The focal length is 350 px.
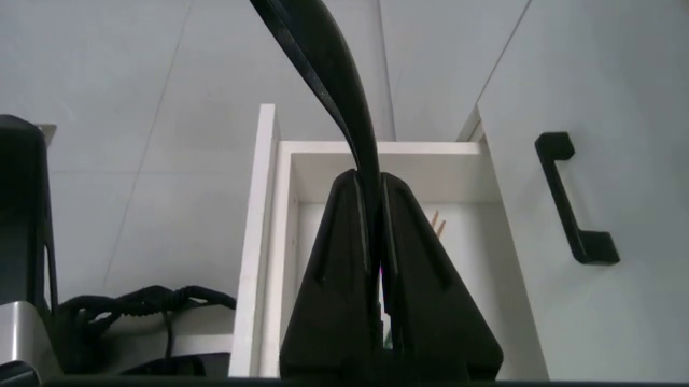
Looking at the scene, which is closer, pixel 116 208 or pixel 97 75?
pixel 116 208

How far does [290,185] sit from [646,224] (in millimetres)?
349

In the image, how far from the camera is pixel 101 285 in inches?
34.07

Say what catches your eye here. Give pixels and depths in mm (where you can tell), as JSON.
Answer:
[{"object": "drawer", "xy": [269, 215], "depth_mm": 391}, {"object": "spoon", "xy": [322, 74]}]

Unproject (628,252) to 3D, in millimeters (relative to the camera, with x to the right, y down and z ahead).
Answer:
(146, 31, 177)

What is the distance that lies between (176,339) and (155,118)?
0.767 m

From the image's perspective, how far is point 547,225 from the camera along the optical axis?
248 mm

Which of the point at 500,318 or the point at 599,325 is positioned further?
the point at 500,318

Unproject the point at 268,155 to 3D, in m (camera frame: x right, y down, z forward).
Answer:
(-0.083, -0.040, 0.397)

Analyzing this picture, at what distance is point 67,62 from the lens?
125.3 cm

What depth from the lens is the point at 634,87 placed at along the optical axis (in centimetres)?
17.1

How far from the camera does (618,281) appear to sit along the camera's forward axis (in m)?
0.184

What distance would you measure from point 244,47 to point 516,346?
122.4cm

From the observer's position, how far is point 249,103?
112.6cm

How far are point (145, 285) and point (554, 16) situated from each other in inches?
37.56

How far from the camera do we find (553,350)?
24.0 centimetres

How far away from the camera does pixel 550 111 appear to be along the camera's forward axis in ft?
0.792

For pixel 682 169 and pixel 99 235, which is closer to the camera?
pixel 682 169
